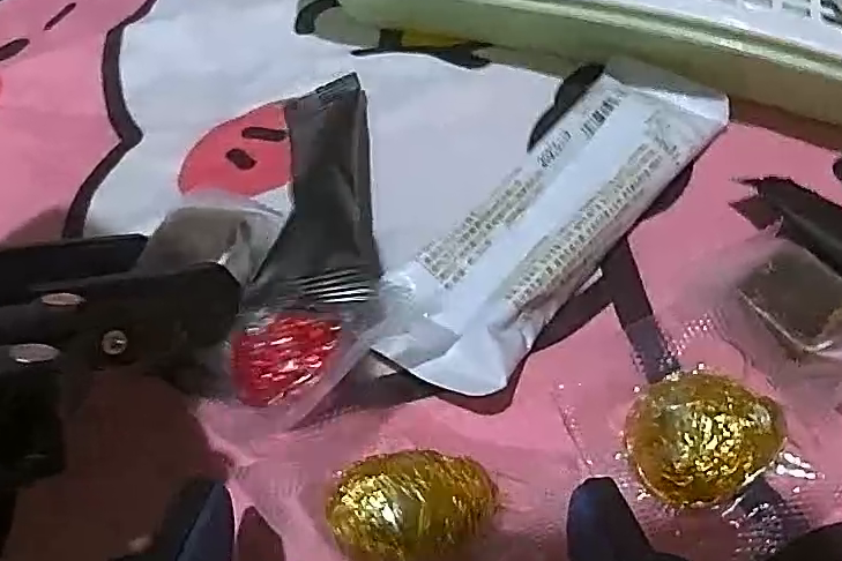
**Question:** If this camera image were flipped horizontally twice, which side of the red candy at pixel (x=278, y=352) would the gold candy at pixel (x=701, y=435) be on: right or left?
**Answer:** right

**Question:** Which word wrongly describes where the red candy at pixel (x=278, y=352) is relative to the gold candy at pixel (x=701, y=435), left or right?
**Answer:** right

